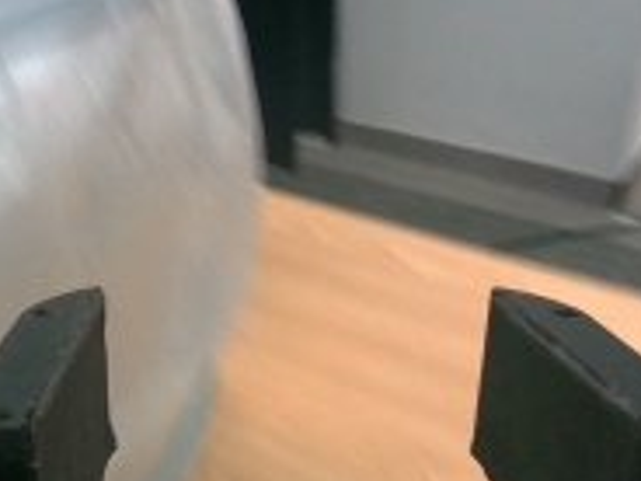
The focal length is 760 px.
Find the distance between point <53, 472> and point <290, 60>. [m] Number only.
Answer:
1.747
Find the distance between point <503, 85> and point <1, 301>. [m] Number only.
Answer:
1.763
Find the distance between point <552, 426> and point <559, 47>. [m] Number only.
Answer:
1.797
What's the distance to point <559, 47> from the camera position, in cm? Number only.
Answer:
176.2
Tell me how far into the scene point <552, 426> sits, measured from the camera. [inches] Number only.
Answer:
3.5
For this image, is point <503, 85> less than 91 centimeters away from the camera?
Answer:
nope
